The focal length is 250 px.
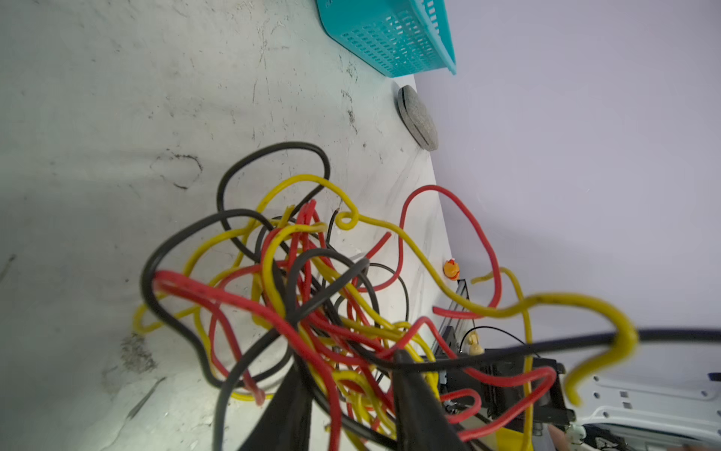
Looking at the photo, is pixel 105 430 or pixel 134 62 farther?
pixel 134 62

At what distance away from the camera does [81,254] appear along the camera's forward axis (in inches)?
4.00

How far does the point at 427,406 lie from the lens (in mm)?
68

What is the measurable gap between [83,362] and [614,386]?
48.7cm

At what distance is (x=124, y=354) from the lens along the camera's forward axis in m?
0.107

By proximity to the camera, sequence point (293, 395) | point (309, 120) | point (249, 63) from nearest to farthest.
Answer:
point (293, 395) < point (249, 63) < point (309, 120)

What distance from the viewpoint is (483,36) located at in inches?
22.79

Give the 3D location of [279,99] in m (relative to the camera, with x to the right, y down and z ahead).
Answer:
(-0.062, -0.095, 0.210)

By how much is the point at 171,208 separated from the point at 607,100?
0.725m

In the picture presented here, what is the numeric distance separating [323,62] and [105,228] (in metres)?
0.245

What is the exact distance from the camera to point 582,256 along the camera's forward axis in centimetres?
55.7

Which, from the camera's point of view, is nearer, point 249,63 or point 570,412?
point 249,63

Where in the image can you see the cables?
(312, 312)

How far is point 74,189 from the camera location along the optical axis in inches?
4.04

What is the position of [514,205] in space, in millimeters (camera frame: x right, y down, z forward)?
(379, -38, 599)

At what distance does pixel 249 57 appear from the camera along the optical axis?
19.0cm

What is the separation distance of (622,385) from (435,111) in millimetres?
579

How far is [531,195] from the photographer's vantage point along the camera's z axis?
580mm
